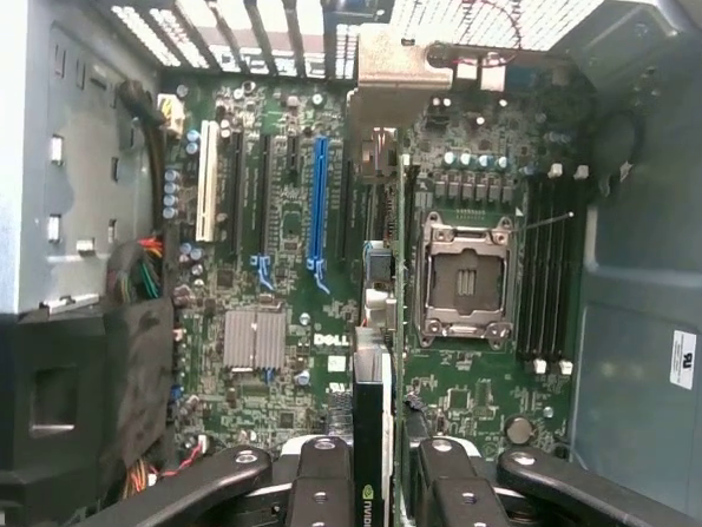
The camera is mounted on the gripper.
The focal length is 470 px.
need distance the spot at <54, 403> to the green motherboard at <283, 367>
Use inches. 6.4 in
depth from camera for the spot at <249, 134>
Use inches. 13.6 in
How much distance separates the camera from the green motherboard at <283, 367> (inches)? 13.9 in
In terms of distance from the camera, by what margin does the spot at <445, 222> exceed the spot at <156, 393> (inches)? 2.1 in
